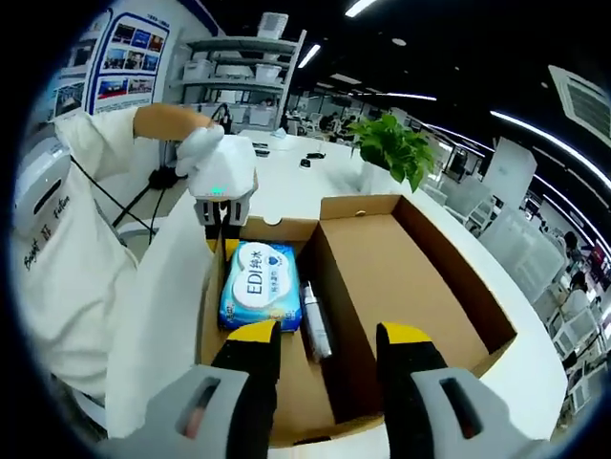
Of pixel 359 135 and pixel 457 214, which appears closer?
pixel 359 135

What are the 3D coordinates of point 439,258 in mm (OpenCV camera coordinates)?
(174, 38, 260)

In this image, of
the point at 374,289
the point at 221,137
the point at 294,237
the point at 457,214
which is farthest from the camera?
the point at 457,214

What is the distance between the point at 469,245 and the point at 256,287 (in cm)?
85.1

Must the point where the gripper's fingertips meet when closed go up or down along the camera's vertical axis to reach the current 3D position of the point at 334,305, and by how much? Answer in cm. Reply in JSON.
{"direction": "down", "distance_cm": 3.7}

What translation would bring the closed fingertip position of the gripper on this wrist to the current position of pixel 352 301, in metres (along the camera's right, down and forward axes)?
(0.023, 0.020, 0.084)

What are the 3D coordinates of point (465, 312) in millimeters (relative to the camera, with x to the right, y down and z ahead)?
(189, 104, 201)

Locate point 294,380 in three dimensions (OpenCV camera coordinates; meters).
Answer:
(-0.033, 0.179, 0.197)

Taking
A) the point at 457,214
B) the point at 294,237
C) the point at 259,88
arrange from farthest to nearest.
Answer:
the point at 259,88 > the point at 457,214 > the point at 294,237

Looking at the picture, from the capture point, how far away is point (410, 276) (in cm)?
24.3

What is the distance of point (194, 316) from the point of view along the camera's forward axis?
0.22m

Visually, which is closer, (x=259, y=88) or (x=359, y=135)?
(x=359, y=135)

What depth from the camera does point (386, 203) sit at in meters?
0.35

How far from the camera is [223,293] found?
0.726 ft

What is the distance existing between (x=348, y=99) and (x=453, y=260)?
6.00 meters

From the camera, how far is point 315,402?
0.18 metres

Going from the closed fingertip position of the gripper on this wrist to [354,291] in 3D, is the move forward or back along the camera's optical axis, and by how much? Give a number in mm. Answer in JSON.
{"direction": "forward", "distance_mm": 96}

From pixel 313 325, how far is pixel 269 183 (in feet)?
1.70

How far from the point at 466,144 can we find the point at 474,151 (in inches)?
12.01

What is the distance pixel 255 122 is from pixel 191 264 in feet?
7.48

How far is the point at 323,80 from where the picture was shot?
443.3 centimetres

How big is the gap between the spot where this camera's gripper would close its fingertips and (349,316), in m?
0.09

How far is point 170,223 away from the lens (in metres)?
0.35

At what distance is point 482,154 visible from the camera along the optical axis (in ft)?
12.04

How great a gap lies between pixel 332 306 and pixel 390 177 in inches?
23.15

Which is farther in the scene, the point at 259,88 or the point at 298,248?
the point at 259,88

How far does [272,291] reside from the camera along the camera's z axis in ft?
0.77
